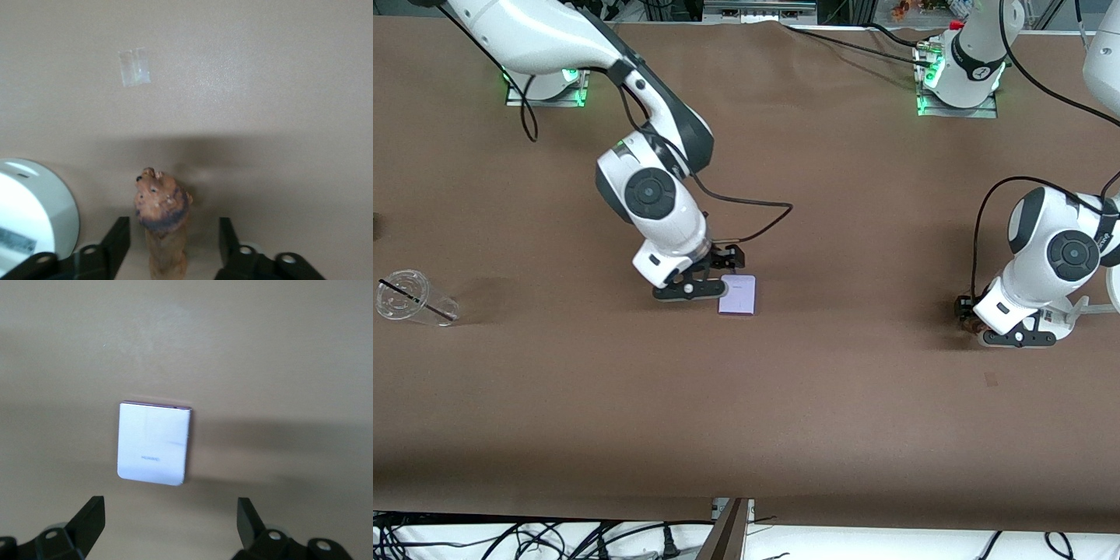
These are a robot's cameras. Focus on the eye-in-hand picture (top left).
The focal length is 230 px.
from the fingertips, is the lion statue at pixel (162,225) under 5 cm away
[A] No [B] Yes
[B] Yes
